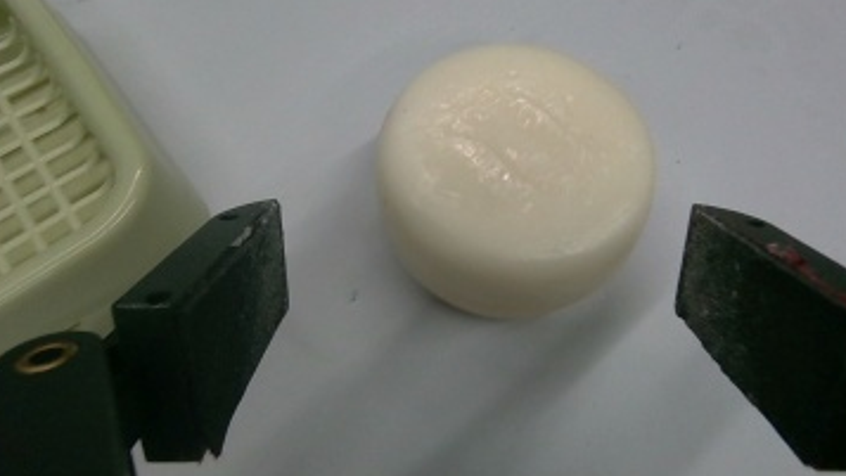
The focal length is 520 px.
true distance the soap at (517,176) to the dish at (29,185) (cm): 12.4
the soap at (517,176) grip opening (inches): 2.4
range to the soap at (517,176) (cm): 11.2
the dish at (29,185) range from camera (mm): 132
